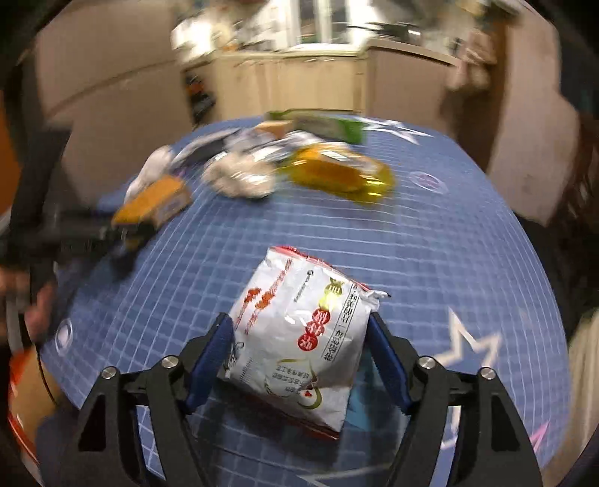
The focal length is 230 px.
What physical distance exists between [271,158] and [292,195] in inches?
2.17

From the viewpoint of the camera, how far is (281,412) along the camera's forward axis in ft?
0.303

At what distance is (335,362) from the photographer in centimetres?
8.7

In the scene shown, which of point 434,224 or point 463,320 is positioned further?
point 434,224

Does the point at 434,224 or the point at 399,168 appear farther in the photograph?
the point at 399,168

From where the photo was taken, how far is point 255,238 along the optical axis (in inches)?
7.04

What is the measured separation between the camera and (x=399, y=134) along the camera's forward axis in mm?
336

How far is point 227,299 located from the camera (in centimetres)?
14.1

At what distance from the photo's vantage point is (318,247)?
0.167 metres

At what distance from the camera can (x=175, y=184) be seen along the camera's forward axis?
202 millimetres

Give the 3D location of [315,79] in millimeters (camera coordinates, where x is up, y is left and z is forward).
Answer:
(1982, -184, 2031)

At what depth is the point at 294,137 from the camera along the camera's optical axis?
0.260 meters

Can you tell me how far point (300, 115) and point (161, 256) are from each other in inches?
10.98

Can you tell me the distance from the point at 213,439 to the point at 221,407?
0.020 meters

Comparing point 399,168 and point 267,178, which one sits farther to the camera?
point 399,168

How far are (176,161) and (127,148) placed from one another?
474mm

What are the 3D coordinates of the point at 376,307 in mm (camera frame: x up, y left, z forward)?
(-25, -37, 103)

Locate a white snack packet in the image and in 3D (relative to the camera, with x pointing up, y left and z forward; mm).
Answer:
[299,333], at (-33, 0, 93)
